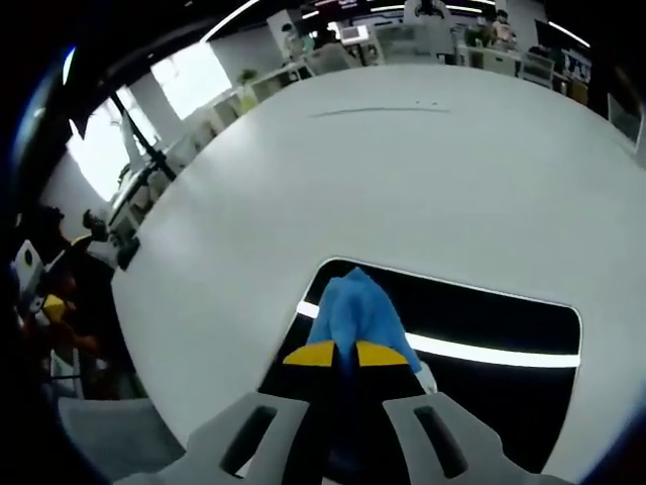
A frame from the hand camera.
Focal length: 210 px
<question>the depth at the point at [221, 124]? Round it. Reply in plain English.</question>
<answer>I'd say 3.5 meters.</answer>
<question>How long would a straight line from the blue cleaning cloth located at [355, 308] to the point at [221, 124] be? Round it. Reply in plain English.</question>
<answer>About 4.9 meters, straight-line.</answer>
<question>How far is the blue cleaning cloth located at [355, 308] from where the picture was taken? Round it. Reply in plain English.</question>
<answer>It's 0.1 meters away.</answer>
